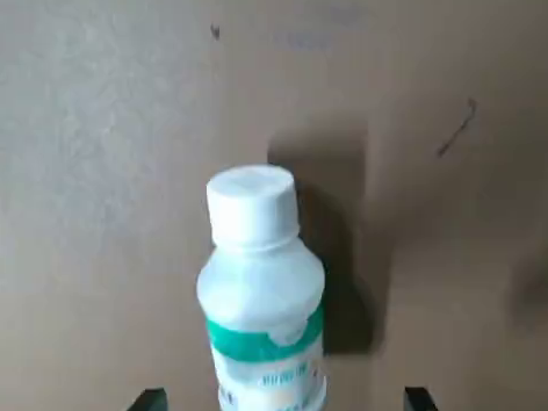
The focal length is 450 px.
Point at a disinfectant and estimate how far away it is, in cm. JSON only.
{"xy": [264, 308], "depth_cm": 14.8}
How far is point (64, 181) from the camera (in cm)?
18.5
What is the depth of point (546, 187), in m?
0.151
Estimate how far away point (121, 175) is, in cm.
17.8
